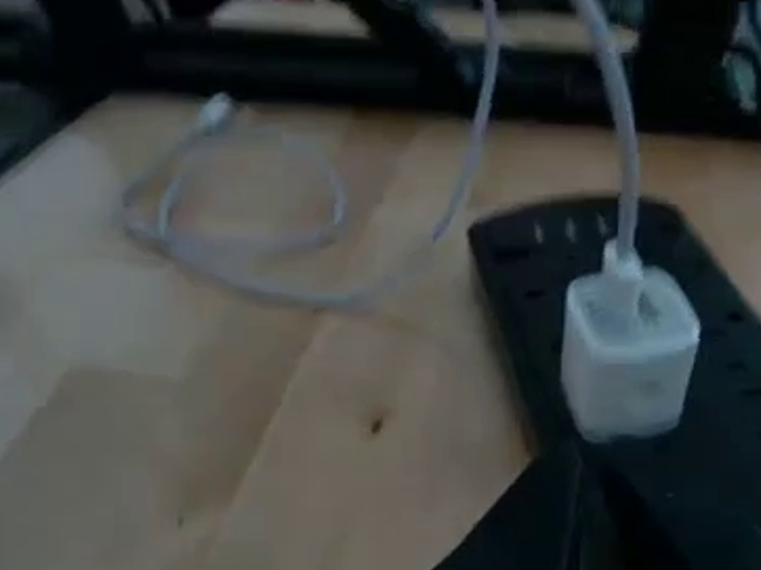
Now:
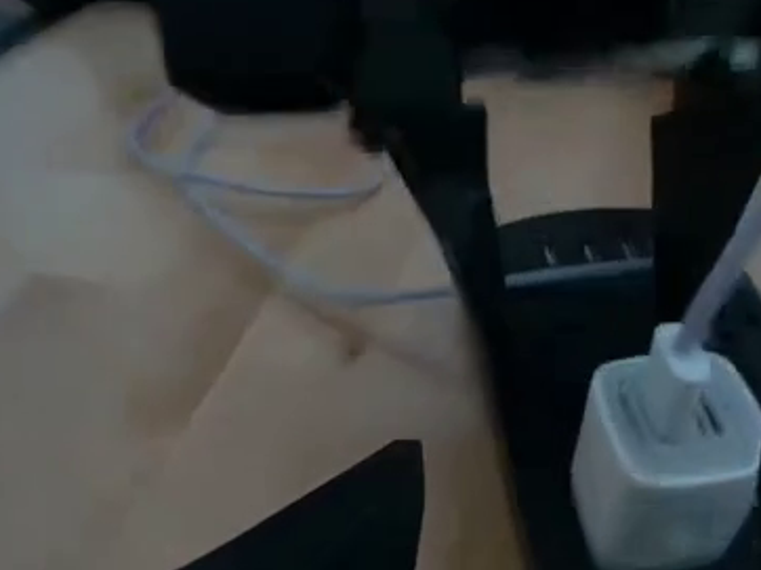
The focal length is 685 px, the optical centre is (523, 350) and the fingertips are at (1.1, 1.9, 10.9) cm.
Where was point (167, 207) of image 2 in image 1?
[191, 287]
